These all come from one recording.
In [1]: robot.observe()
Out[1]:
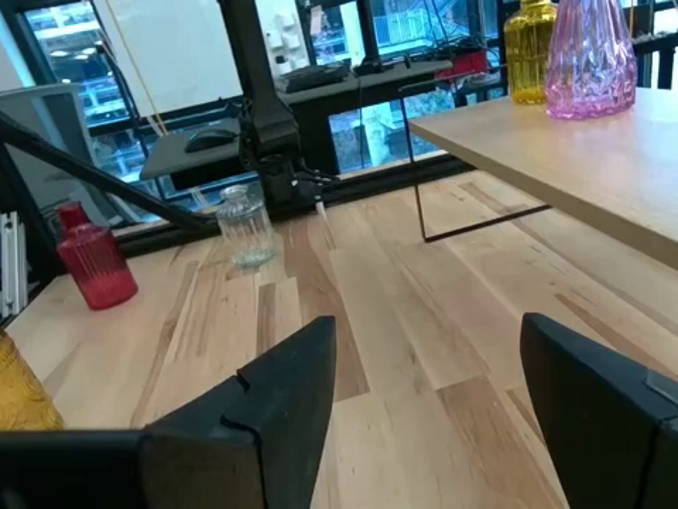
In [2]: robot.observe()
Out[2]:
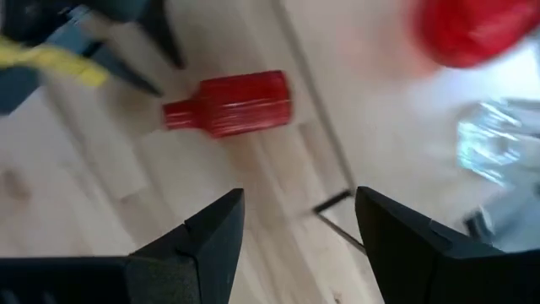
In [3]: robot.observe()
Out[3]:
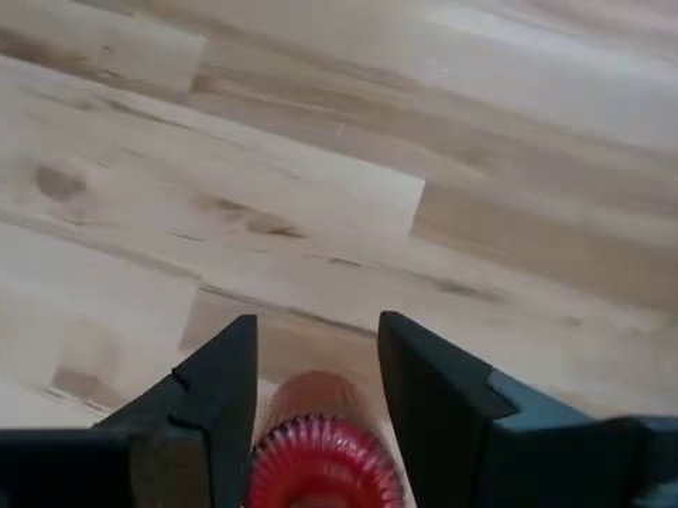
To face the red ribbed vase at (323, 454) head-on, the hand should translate 0.2 in right and 2.5 in down.
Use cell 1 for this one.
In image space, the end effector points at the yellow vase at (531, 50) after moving up.
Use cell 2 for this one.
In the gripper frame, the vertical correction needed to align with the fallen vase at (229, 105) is 0.2 in up.
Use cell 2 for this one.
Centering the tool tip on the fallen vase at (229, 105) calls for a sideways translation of 2.1 in left.
